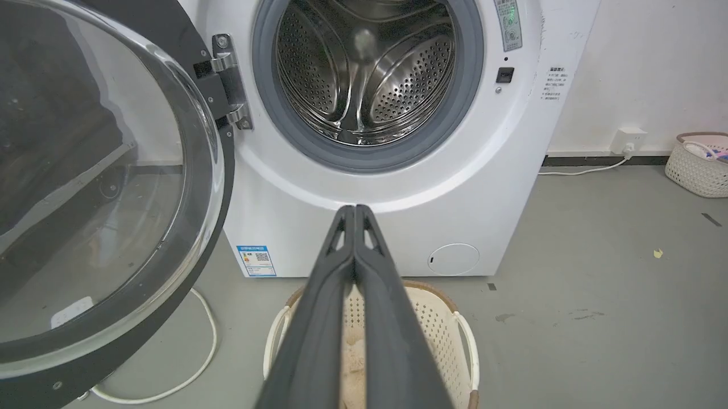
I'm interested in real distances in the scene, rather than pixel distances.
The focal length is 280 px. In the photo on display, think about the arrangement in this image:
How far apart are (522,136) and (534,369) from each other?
1.459 ft

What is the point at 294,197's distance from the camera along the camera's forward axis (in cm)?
52.4

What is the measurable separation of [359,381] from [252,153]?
41.1 centimetres

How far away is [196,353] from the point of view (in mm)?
563

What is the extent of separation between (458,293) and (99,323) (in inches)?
25.12

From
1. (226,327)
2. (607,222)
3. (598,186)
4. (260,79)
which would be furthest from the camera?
(598,186)

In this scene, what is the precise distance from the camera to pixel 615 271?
2.248 ft

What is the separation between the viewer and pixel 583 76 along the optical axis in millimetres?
876

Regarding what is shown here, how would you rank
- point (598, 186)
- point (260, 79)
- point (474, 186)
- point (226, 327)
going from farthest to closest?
point (598, 186)
point (226, 327)
point (474, 186)
point (260, 79)

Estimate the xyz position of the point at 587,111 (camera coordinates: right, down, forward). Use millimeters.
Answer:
(791, -308, 944)

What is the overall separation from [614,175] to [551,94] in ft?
2.990

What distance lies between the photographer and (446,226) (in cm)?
56.0

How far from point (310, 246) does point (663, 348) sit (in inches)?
30.09

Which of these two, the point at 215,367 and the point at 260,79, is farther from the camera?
the point at 215,367

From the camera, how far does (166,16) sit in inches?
11.44

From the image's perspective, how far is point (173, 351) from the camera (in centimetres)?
56.6

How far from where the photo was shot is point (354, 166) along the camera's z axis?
0.505 m

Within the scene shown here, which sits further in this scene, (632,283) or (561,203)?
(561,203)

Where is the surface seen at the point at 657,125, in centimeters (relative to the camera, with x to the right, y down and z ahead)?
(109.1, -27.2, 96.5)

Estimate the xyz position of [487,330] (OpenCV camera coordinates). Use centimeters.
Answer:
(26.9, 28.3, 58.6)

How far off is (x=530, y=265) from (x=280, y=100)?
0.715 metres

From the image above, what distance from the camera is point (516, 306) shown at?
0.628m

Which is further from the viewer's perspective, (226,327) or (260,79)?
(226,327)
